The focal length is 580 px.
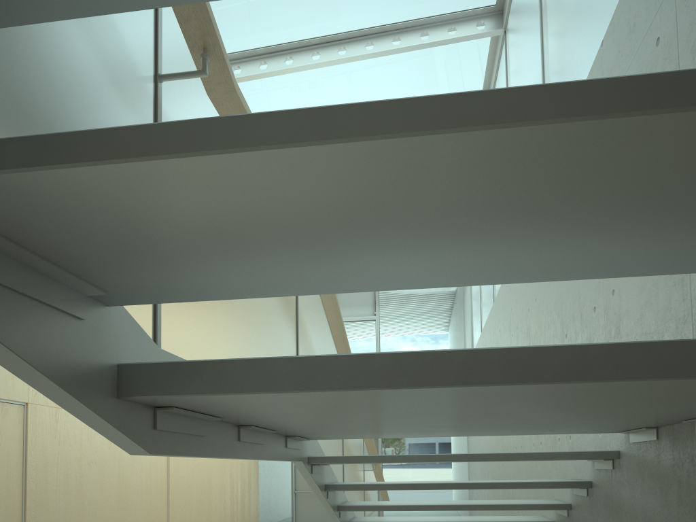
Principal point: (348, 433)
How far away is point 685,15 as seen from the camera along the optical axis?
197 centimetres

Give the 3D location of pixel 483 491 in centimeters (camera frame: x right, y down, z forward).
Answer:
(219, 92, 932)

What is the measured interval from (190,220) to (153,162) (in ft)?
0.46

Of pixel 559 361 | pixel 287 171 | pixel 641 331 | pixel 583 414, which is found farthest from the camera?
pixel 641 331

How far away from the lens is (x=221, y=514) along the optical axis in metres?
10.7

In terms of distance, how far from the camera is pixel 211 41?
136 centimetres

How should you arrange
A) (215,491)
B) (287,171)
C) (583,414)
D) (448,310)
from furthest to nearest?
(448,310)
(215,491)
(583,414)
(287,171)

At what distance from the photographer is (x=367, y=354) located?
1068 mm

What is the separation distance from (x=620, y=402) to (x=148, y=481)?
7.51 meters

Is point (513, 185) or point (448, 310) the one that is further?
point (448, 310)

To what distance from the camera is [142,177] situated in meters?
0.62

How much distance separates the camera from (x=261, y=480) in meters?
13.2

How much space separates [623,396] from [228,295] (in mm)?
843

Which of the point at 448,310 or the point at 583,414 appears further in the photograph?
the point at 448,310

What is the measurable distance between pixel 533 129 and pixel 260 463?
42.4 feet

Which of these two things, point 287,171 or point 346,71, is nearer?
point 287,171

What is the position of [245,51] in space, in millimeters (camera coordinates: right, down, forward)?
(-1135, -4238, 6408)

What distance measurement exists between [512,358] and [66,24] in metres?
0.99

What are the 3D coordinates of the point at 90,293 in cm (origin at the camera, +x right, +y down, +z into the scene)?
(-45, -25, 101)

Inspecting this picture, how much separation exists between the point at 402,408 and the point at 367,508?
2.53 meters

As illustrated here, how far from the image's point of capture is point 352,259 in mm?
879

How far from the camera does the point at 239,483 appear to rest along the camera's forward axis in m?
11.8

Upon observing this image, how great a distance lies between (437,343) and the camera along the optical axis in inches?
506
